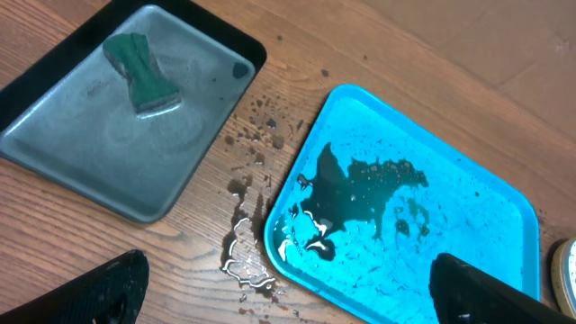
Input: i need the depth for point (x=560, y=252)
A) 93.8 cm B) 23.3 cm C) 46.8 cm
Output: C
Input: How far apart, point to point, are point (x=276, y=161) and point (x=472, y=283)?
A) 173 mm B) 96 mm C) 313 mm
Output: C
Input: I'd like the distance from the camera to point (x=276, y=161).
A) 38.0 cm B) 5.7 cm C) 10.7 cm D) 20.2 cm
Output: A
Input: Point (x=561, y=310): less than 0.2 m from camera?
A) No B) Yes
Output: A
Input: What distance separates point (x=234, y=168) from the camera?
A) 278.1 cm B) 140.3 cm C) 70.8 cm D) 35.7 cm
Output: D
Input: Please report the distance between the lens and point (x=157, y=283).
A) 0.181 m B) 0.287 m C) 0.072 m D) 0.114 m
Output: B
